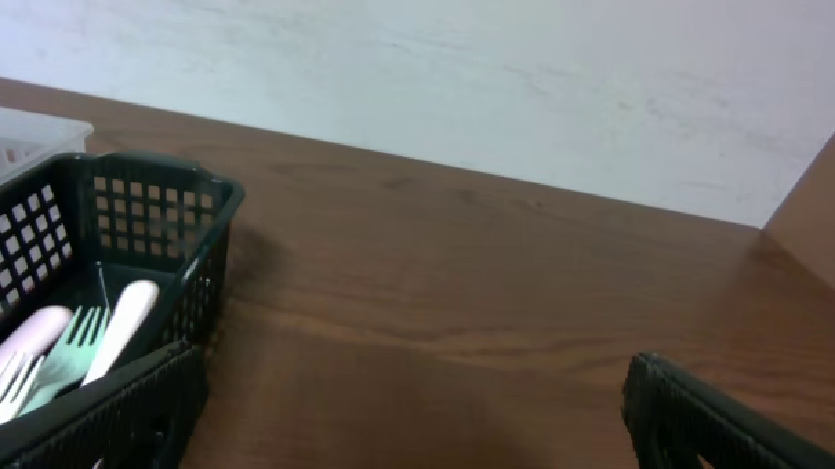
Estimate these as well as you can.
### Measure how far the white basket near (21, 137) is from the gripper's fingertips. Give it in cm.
Approximately 36.6 cm.

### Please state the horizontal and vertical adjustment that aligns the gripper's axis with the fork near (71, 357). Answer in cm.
20.1 cm to the left; 11.1 cm down.

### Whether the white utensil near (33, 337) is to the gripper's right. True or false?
False.

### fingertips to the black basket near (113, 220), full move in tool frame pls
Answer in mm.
218 mm to the left; 64 mm down; 221 mm forward.

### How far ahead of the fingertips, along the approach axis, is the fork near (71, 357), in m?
Approximately 0.130 m.

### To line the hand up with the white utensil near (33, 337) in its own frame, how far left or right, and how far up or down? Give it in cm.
22.7 cm to the left; 10.4 cm down.

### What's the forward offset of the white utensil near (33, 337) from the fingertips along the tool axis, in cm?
Approximately 13.9 cm.

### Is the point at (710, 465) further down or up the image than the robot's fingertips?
Down.

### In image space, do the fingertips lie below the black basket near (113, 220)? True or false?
True.

